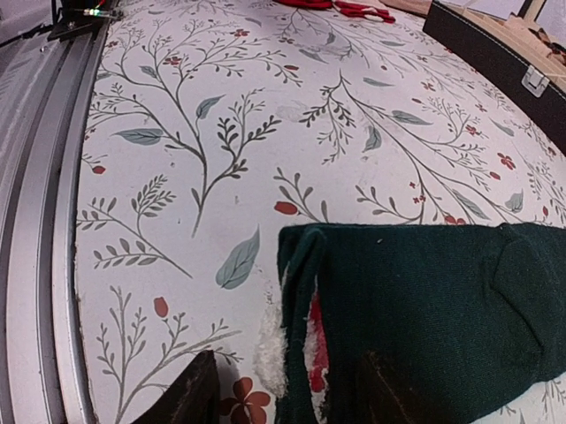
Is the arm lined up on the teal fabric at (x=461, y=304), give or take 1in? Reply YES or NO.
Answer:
NO
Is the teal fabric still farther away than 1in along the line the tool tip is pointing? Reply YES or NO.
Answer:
NO
